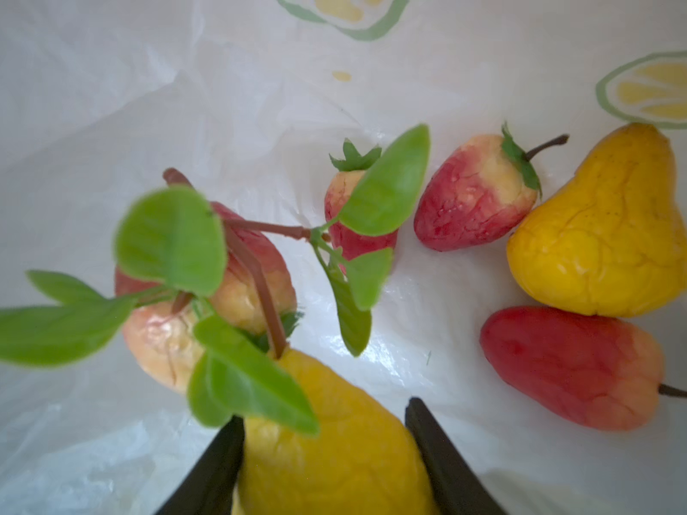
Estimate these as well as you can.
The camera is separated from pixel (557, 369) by 5.7 in.
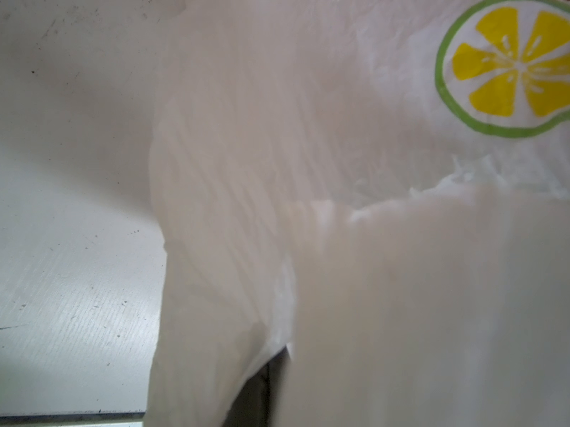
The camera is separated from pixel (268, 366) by 2.7 in.
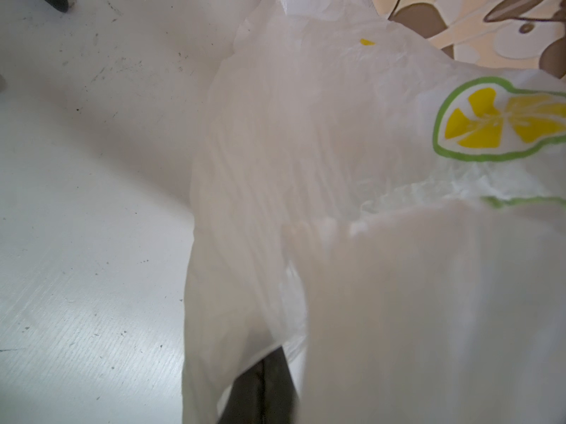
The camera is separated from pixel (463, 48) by 19.2 in.
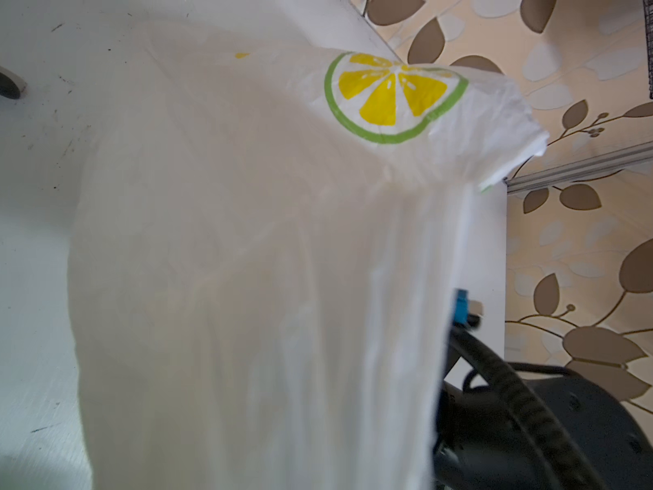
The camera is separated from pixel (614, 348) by 24.5 in.
